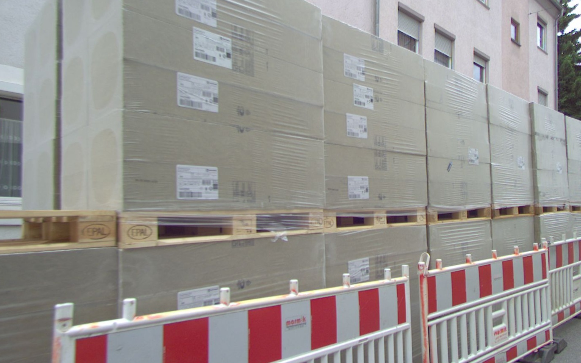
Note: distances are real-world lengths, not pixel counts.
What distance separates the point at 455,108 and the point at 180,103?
8.68 feet

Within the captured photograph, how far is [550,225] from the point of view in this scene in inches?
195

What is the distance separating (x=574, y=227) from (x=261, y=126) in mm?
5453

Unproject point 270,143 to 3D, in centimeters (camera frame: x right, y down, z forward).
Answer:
(-11, -20, 231)

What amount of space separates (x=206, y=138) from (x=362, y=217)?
4.92ft

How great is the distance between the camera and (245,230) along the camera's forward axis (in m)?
2.73

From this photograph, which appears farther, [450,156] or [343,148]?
[450,156]

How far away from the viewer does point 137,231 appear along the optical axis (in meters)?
2.20

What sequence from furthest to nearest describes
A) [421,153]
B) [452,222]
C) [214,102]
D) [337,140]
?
[452,222], [421,153], [337,140], [214,102]

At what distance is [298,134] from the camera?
8.05 ft

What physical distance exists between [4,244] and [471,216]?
356 centimetres

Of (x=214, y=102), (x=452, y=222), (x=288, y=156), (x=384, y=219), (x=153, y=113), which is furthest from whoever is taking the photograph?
(x=452, y=222)

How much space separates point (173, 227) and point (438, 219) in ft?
8.72

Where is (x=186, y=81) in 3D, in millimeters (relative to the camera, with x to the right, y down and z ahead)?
(-468, -437, 1975)

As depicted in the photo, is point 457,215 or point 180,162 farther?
point 457,215

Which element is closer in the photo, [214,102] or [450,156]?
[214,102]

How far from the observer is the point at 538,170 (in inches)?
191

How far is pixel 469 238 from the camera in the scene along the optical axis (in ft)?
12.3

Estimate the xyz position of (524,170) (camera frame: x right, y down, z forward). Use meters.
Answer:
(2.72, -0.12, 4.68)

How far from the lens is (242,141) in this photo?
218 cm

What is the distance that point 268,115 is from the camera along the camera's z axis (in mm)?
2316

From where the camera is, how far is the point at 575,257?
191 inches

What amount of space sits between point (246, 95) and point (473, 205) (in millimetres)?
2819
